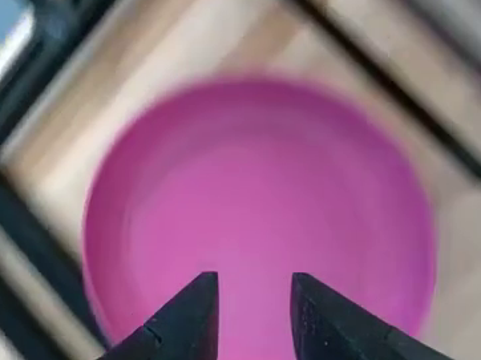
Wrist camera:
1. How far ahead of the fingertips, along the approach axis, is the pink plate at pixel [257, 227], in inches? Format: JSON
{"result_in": 5.6}
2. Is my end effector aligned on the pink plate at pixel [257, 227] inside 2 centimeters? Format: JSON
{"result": false}
